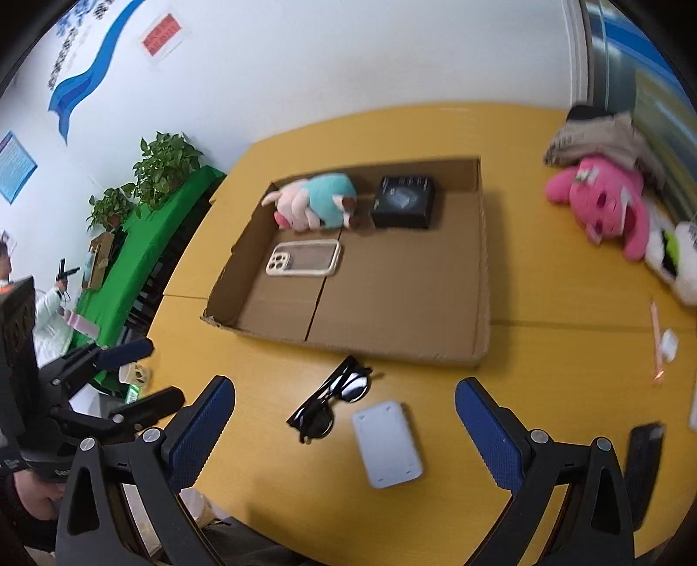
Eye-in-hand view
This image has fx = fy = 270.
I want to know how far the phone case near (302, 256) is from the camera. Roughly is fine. 53 centimetres
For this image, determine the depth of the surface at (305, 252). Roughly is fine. 53 centimetres
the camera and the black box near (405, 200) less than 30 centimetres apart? No
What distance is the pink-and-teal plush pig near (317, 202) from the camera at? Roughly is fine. 47 centimetres
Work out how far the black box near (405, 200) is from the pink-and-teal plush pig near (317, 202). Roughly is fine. 16 centimetres
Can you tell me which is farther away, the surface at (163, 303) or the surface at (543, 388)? The surface at (163, 303)
